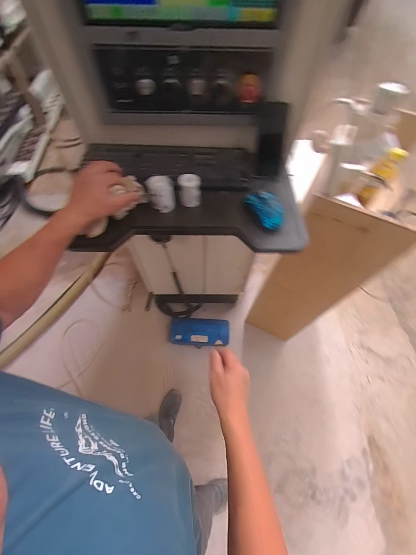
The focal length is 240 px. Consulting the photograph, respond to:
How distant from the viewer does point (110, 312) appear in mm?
1588

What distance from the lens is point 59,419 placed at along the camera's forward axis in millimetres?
280

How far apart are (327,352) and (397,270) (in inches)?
37.18

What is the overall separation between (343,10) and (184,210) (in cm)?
50.0

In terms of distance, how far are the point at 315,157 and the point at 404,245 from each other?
61.0cm

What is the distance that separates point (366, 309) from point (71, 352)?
6.385ft

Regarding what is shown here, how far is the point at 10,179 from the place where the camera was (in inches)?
76.70

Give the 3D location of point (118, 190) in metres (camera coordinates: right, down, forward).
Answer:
(-0.187, -0.182, 0.503)

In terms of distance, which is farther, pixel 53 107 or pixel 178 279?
pixel 53 107

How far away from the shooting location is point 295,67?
0.52m

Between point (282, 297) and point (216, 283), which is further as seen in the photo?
point (216, 283)

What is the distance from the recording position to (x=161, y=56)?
0.48 meters

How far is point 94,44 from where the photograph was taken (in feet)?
1.53

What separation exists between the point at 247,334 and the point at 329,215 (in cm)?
110.2

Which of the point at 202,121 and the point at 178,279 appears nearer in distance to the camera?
the point at 202,121

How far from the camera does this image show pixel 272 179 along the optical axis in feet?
2.06

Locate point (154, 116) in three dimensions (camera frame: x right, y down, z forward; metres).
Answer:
(-0.128, -0.389, 0.582)

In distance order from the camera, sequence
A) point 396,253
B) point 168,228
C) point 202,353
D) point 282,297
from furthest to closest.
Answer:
point 202,353
point 282,297
point 396,253
point 168,228

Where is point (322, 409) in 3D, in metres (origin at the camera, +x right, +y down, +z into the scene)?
(0.616, 0.709, 1.299)

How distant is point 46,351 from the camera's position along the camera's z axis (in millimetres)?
1398

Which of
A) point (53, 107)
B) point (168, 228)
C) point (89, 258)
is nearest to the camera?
point (168, 228)

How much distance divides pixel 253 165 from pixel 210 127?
14.6cm

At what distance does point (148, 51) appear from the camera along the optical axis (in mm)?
482
